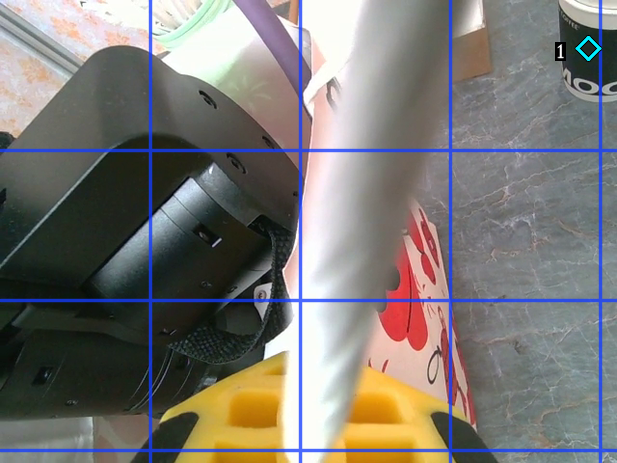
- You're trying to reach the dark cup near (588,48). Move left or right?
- right
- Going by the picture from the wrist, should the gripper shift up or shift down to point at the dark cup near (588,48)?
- up
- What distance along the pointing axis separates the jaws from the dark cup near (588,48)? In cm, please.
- 22.2 cm
